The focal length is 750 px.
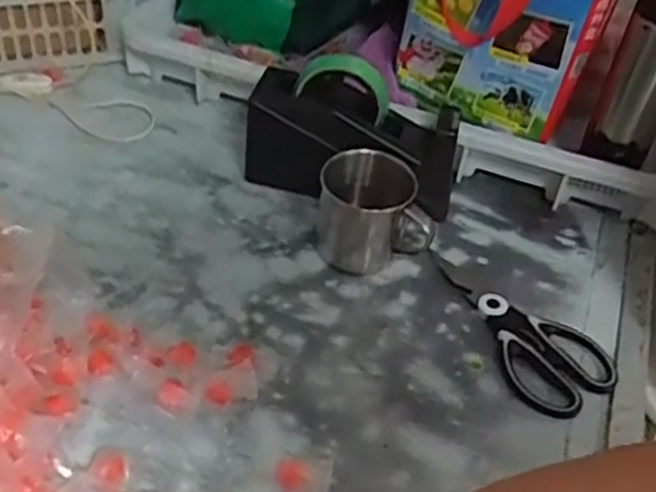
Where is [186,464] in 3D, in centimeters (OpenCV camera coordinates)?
(-9.7, 15.0, 51.8)

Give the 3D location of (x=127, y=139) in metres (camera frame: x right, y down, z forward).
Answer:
(-0.211, -0.112, 0.792)

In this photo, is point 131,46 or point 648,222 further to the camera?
point 131,46

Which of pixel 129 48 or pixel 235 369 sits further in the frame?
pixel 129 48

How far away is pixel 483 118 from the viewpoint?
2.495ft

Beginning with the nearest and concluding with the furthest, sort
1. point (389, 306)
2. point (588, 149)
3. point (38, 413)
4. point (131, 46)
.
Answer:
point (38, 413) < point (389, 306) < point (588, 149) < point (131, 46)

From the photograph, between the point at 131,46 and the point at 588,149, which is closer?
the point at 588,149

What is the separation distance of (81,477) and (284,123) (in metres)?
0.357

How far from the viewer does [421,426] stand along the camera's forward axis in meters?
0.558

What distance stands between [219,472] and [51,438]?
11.6 cm

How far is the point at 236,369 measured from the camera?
1.832 feet

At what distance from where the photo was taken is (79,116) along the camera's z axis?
816 mm

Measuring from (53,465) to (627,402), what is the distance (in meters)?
0.426

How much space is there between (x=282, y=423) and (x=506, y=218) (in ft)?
1.059

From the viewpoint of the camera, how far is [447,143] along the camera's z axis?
69.5cm

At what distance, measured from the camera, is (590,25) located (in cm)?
66.1

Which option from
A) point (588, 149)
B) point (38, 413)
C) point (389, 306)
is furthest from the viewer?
point (588, 149)

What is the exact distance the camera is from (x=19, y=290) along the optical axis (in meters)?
0.483

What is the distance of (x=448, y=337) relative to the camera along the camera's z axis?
623 mm

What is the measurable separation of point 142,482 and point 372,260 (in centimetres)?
27.8

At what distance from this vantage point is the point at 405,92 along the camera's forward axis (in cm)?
78.8

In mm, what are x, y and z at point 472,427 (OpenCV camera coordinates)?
(107, 135, 561)

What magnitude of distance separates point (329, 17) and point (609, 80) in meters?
0.326
